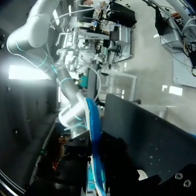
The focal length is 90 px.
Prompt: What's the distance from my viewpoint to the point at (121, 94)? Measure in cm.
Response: Roughly 187.3 cm

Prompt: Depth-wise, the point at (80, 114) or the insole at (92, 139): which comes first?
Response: The insole at (92, 139)

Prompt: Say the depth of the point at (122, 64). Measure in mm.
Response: Roughly 1878 mm

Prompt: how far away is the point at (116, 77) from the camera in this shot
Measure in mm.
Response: Roughly 2153 mm

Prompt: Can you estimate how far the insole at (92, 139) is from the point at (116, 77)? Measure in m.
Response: Roughly 2.198 m

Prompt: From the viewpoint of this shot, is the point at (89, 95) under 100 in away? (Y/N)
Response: Y

